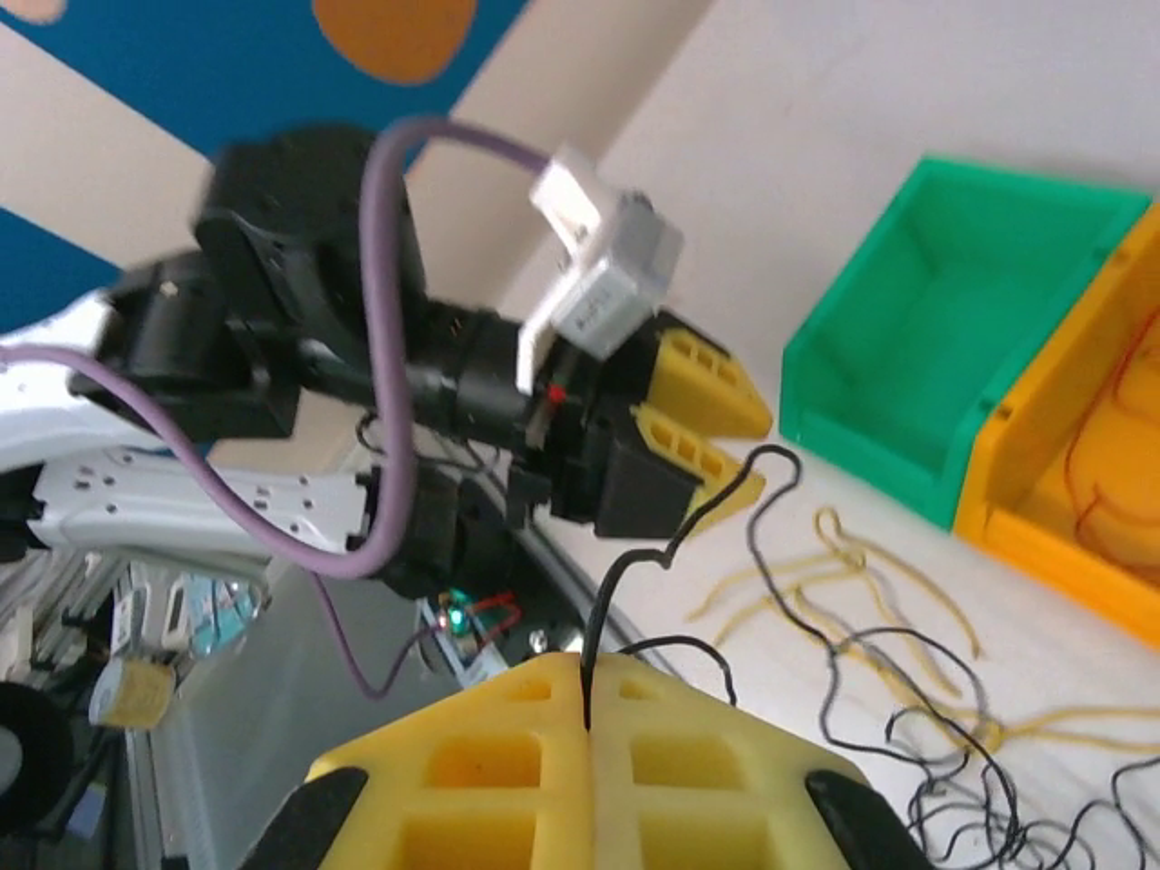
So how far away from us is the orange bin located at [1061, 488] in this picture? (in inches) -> It's 14.6 in away.
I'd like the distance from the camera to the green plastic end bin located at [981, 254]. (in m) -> The green plastic end bin located at [981, 254] sits about 0.439 m away.
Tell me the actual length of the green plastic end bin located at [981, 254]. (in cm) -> I'd guess 18.1 cm.
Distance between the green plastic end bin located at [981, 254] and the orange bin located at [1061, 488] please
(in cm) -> About 15.6 cm apart.
